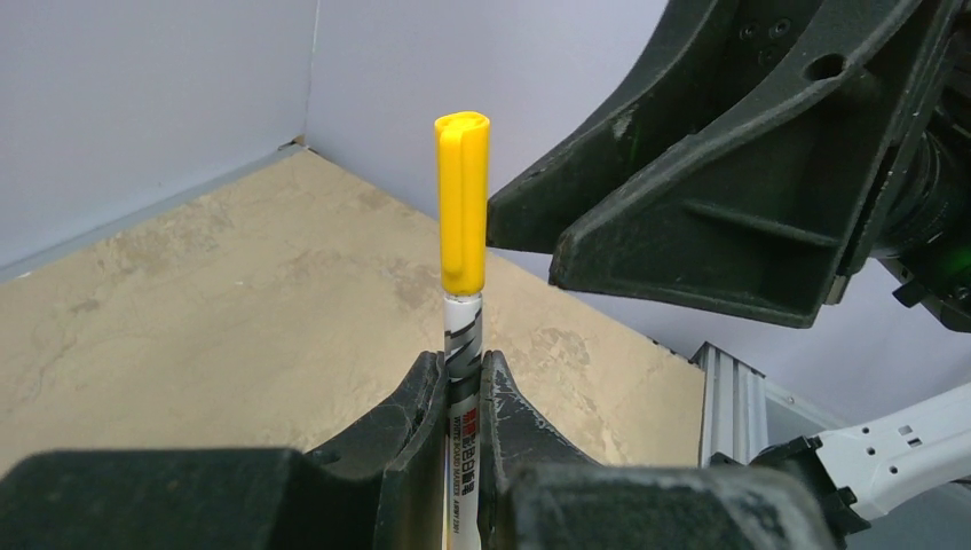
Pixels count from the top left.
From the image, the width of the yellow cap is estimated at one centimetre.
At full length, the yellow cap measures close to four centimetres.
